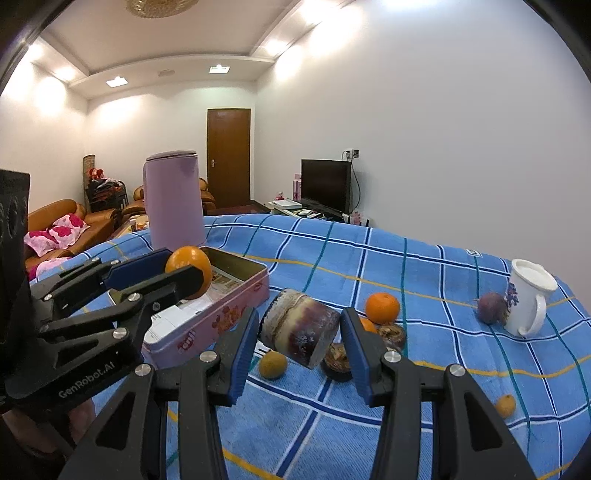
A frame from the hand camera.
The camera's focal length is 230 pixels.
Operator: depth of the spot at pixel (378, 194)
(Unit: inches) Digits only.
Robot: 64.2
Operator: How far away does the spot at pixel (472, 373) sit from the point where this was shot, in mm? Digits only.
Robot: 171
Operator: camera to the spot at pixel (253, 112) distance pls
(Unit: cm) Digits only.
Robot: 383.8
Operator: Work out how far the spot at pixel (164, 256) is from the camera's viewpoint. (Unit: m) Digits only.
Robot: 0.148
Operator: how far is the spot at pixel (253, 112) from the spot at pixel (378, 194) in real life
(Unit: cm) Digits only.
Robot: 358.3
